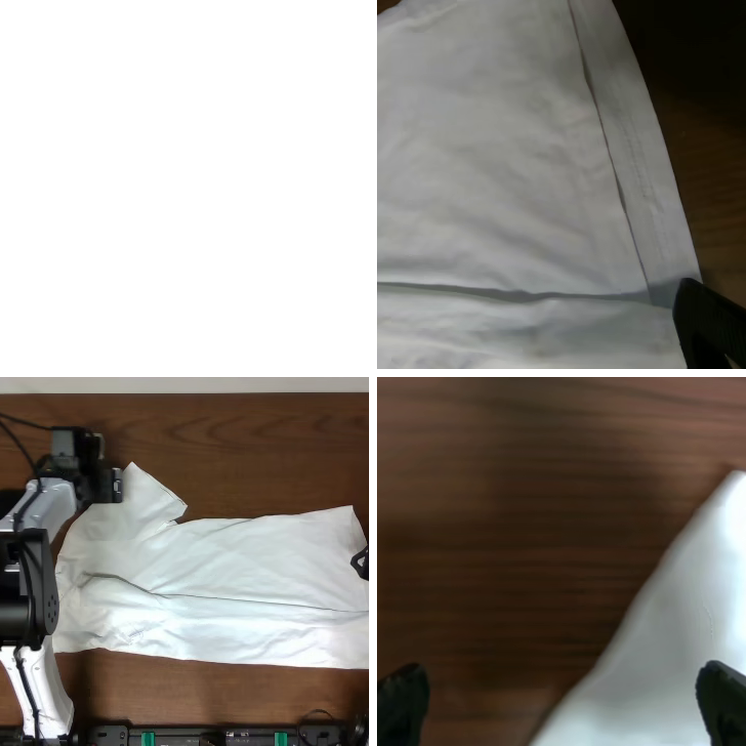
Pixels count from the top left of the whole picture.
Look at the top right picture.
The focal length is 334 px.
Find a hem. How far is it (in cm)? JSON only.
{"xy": [630, 163], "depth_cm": 18.4}
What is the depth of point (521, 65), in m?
0.199
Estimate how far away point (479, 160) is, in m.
0.219
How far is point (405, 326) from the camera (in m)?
0.263
